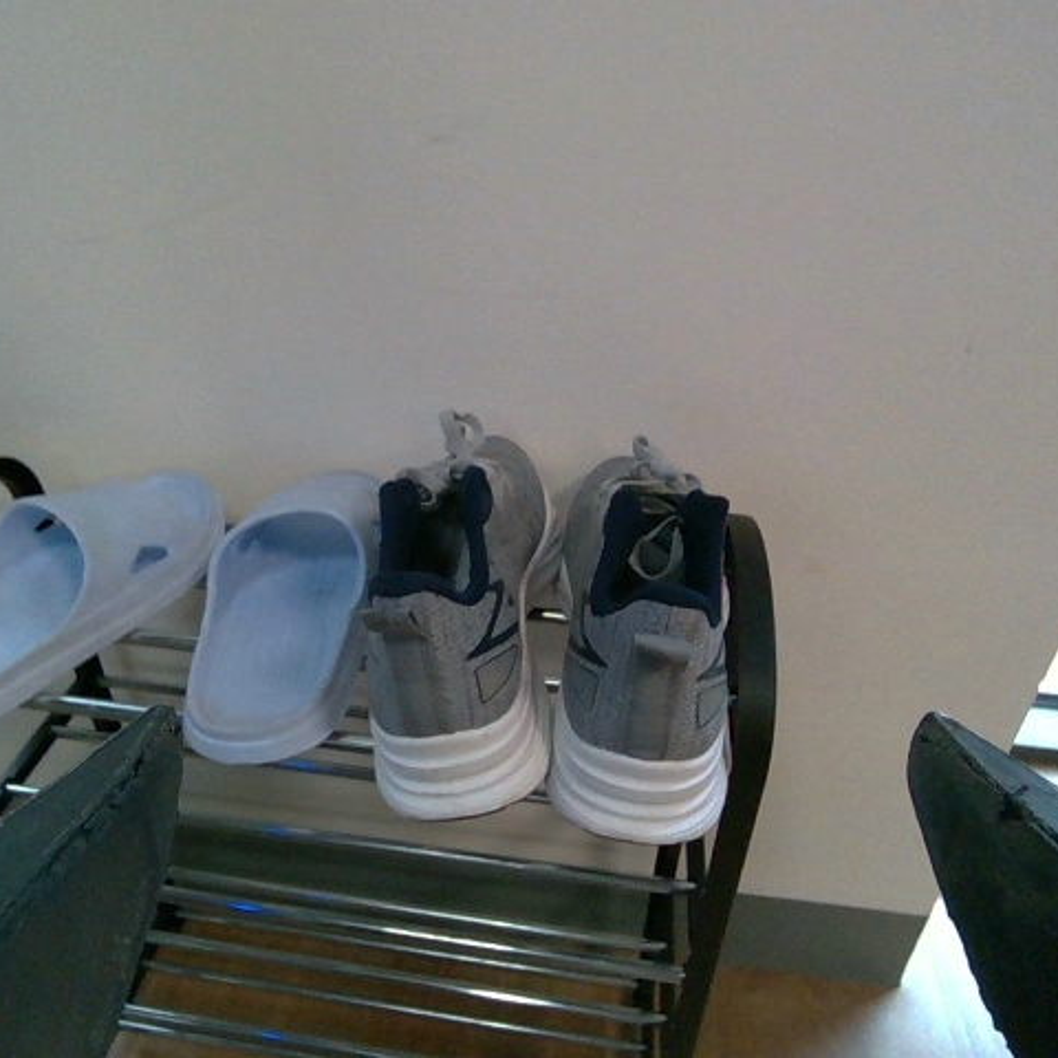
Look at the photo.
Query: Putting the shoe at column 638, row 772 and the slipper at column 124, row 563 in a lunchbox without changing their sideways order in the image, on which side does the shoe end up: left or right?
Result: right
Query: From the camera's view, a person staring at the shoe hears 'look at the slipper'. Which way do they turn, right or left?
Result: left
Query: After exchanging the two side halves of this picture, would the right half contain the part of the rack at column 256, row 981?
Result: yes
